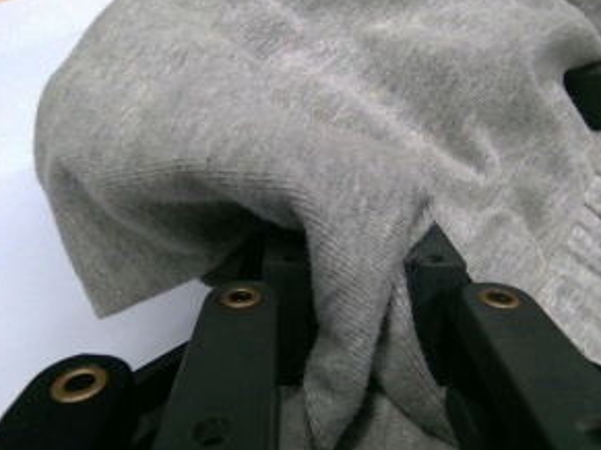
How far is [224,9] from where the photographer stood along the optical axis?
0.105 metres

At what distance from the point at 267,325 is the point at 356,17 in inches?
3.45

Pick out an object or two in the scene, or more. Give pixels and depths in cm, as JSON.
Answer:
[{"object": "grey fabric", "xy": [354, 285], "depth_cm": 7.7}]

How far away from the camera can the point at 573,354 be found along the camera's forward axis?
60mm

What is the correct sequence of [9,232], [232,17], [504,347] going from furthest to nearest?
[9,232] → [232,17] → [504,347]

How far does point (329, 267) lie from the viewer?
7.8 centimetres

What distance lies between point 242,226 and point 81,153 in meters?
0.033

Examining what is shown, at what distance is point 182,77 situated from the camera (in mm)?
90

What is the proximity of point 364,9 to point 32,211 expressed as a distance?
0.149 metres

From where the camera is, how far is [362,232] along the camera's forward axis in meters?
0.079

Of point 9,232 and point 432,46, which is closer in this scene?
point 432,46

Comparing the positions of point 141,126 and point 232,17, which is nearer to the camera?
point 141,126

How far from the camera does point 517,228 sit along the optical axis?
0.397 ft

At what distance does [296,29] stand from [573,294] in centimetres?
10.3

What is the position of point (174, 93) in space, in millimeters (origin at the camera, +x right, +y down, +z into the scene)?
(-24, -25, 87)

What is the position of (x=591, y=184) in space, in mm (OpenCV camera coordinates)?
(95, -13, 143)

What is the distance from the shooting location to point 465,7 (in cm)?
12.7

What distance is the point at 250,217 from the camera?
9.4cm
